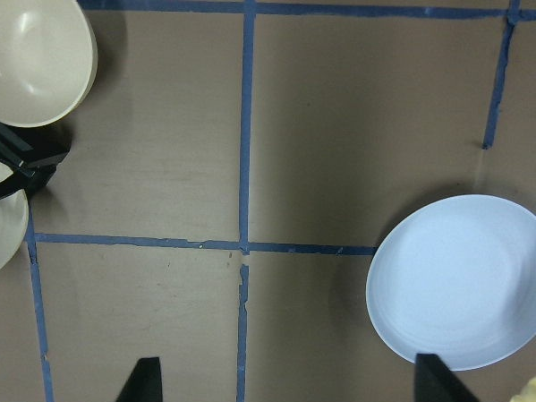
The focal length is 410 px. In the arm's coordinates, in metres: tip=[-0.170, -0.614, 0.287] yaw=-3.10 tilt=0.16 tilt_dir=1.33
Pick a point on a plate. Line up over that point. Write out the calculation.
Plate: at (451, 277)
Going straight down, the gripper lands at: (276, 199)
Offset right in the image ~ 0.194 m
Offset up in the image ~ -0.087 m
Image right, in the arm's axes = (cos(yaw), sin(yaw)) = (cos(-3.10), sin(-3.10)) = (-0.999, -0.042)
Image up, in the arm's axes = (-sin(yaw), cos(yaw)) = (0.042, -0.999)
Move = offset right * image right + offset up * image up = 0.194 * (-0.999, -0.042) + (-0.087) * (0.042, -0.999) = (-0.197, 0.079) m
New position = tip + move = (-0.170, -0.614) + (-0.197, 0.079) = (-0.367, -0.535) m
Length of the move = sqrt((-0.197)**2 + 0.079**2) = 0.212 m
Lined up before moving (within 0.02 m)? 0.212 >= 0.02, so no
